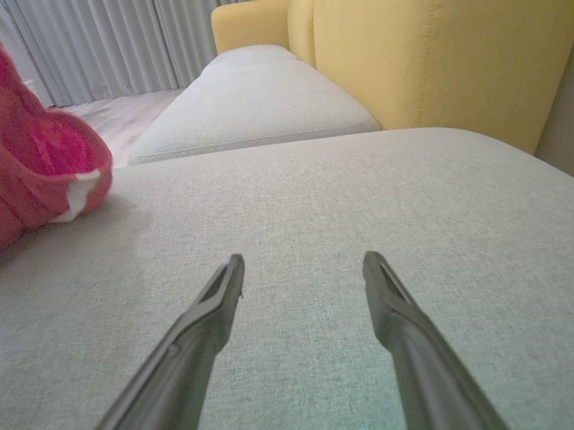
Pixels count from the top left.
Q: In terms of distance to the camera, which is greater: the surface at (308, 48) or the surface at (543, 175)?
A: surface at (308, 48)
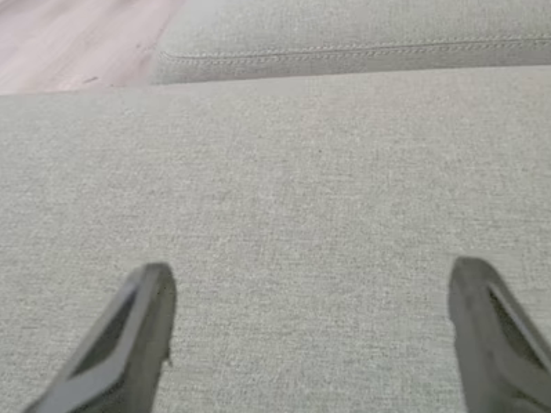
Q: In terms of distance to the camera, which is greater: the surface at (504, 142) or the surface at (390, 51)?
A: surface at (390, 51)
